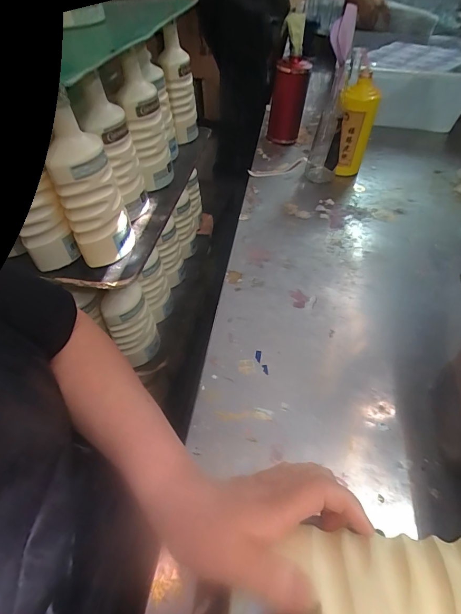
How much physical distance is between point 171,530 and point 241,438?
0.572 ft

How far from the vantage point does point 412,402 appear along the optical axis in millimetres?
435

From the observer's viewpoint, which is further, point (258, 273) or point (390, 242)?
point (390, 242)

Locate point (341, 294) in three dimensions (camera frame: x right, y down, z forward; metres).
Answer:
(0.180, -0.021, 0.559)

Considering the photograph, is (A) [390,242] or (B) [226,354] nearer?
(B) [226,354]

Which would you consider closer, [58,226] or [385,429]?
[385,429]

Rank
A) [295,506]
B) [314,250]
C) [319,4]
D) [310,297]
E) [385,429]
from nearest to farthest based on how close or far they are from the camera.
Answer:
[295,506], [385,429], [310,297], [314,250], [319,4]

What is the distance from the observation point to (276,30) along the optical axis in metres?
0.967

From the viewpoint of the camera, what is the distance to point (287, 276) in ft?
1.890

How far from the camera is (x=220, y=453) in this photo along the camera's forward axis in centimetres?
39.1

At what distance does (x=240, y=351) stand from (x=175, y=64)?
578 millimetres

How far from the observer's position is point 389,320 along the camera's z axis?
52.5cm

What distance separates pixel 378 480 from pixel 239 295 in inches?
11.98

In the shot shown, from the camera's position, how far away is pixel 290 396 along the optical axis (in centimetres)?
43.4

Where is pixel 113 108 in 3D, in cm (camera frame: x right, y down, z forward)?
(-17.3, -29.5, 51.4)

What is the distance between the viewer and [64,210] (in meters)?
0.484

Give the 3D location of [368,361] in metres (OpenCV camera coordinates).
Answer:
(0.190, 0.075, 0.476)

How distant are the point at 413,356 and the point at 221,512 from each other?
0.369 m

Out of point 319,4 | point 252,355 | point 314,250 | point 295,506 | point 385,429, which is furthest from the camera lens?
point 319,4

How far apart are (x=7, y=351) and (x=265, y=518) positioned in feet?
0.735

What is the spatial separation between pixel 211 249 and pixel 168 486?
1.017 meters

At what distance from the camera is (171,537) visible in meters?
0.230

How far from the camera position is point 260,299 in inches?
21.28
